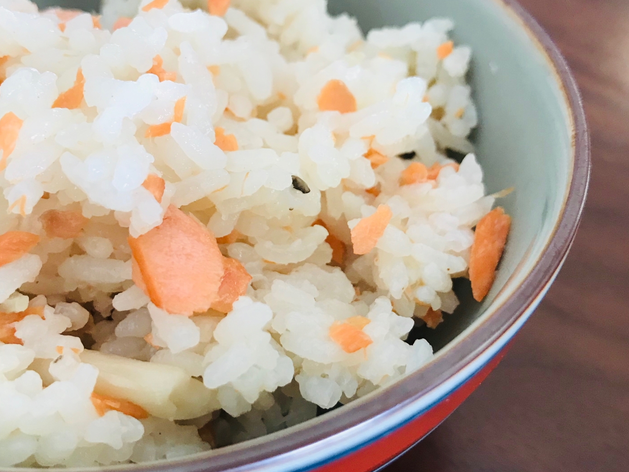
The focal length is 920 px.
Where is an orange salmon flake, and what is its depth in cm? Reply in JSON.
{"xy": [487, 250], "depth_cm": 14.9}
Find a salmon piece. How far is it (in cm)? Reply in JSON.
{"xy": [178, 264], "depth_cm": 13.4}
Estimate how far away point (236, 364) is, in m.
0.13
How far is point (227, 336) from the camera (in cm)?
13.2
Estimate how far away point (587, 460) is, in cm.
15.7
